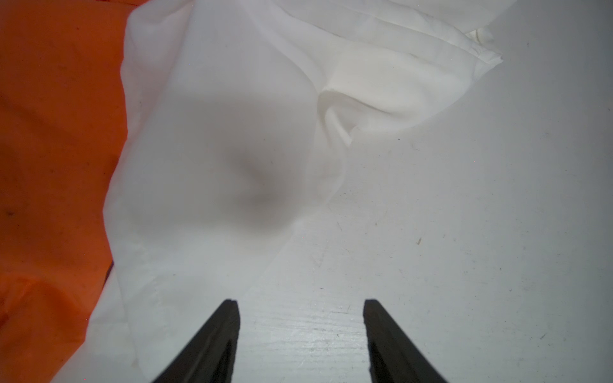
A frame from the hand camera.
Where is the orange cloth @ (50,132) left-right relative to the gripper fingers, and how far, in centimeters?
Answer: Approximately 17.4cm left.
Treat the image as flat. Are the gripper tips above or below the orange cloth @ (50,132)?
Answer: The gripper tips appear below the orange cloth @ (50,132) in the image.
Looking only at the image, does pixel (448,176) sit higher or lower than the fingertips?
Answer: Pixel (448,176) is higher in the image.
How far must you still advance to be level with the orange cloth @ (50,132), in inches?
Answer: 3.3in.
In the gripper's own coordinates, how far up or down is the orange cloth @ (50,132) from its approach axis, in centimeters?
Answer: Go 5.4cm up.
